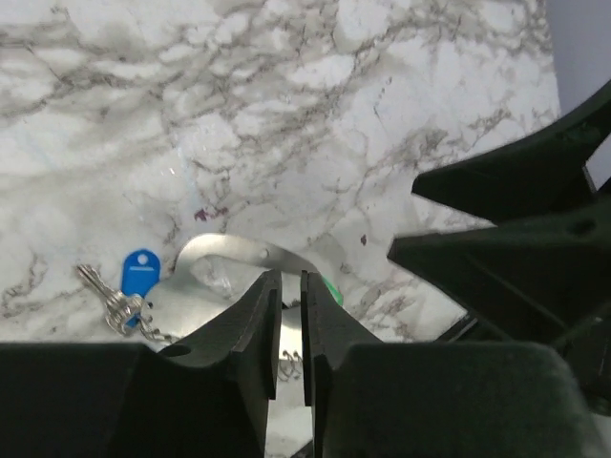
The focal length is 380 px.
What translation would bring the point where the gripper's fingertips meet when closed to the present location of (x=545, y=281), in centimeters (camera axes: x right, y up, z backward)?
(10.6, -0.1, -0.6)

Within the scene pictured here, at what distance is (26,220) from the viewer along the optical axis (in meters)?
0.204

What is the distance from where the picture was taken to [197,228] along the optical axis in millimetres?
258

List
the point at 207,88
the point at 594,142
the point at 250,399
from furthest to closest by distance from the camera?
the point at 207,88, the point at 594,142, the point at 250,399

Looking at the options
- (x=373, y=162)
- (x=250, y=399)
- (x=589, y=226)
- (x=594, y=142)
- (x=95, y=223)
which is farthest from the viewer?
(x=373, y=162)

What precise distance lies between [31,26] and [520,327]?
0.297m

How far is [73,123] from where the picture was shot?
216 mm

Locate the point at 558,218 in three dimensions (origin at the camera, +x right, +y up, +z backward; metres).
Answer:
(0.099, 0.006, -0.148)

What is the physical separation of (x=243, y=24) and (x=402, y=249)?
21.1 centimetres

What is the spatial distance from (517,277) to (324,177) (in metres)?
0.188

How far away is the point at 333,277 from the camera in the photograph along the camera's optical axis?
326mm

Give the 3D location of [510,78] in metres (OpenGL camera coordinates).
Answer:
(0.265, 0.204, -0.487)

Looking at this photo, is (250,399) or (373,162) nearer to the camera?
(250,399)

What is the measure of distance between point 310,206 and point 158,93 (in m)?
0.139

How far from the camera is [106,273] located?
227mm

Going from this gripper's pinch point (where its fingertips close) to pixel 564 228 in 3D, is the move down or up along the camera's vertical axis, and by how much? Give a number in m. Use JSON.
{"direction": "up", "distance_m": 0.021}

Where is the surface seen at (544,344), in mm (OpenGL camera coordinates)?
(103, -49, -162)

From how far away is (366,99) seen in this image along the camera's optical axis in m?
0.344

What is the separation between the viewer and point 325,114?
12.50 inches

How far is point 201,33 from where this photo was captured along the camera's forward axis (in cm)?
25.7

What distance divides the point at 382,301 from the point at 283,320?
11.2cm

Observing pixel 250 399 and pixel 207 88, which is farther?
pixel 207 88

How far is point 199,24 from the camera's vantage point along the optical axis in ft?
0.839

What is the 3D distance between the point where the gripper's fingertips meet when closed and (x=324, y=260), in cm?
17.2

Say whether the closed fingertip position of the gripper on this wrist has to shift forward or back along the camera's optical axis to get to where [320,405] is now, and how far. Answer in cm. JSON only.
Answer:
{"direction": "back", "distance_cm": 9.7}

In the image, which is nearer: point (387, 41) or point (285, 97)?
point (285, 97)

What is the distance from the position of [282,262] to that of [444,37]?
314 mm
